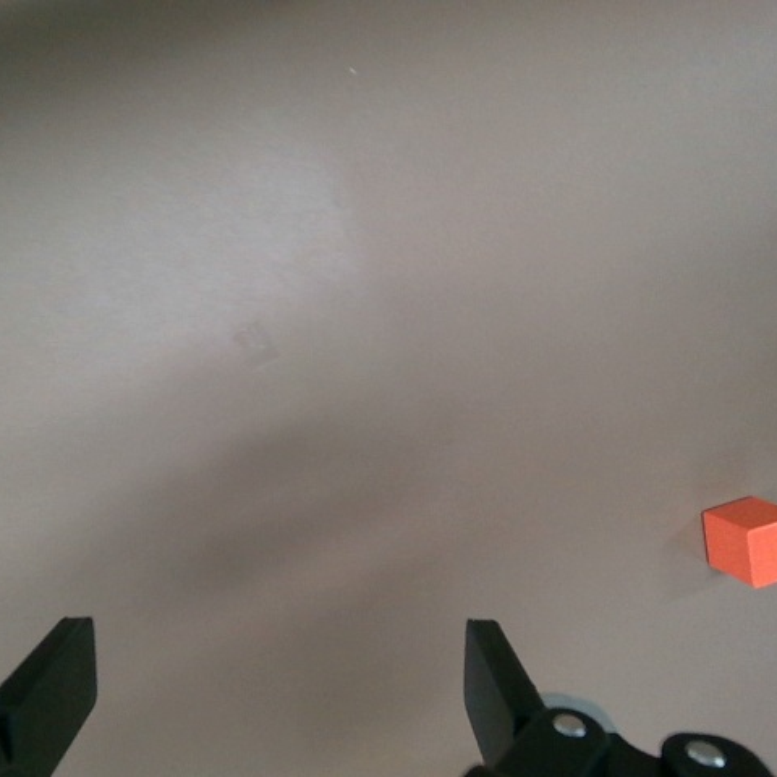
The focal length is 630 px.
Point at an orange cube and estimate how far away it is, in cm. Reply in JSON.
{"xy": [755, 534], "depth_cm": 47.8}
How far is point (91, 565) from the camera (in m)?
0.448
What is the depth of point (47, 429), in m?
0.432
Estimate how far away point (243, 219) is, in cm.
43.4
